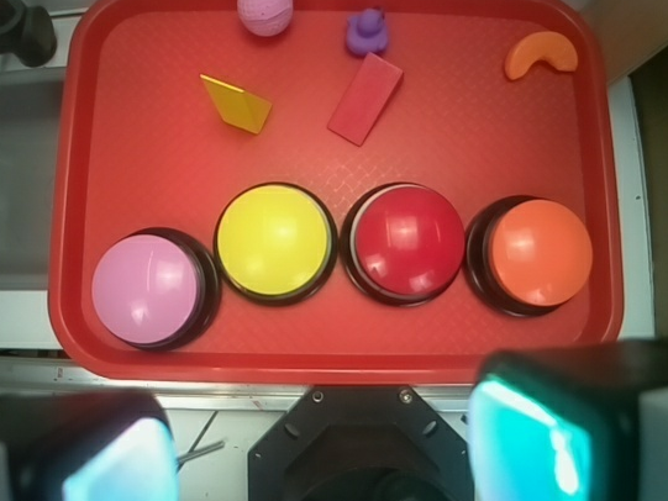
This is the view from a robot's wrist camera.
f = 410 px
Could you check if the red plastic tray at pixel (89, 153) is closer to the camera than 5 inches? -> No
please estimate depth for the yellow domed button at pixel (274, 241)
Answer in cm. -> Roughly 26.1 centimeters.
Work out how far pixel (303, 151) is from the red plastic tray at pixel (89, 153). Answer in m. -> 0.161 meters or so.
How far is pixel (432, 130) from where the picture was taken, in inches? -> Somewhere near 12.2 inches.
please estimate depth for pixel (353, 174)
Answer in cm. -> Roughly 30.1 centimeters from the viewpoint.
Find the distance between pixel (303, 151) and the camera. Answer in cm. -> 30.2 centimeters, roughly.
